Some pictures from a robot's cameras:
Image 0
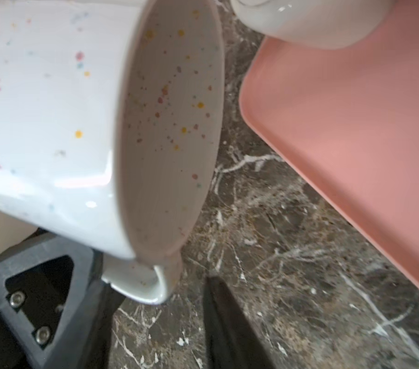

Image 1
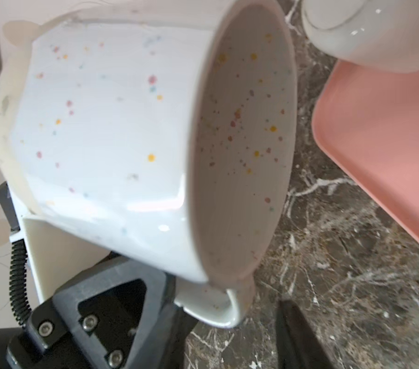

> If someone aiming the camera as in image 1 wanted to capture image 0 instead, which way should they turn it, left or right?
right
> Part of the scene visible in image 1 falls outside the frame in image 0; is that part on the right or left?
left
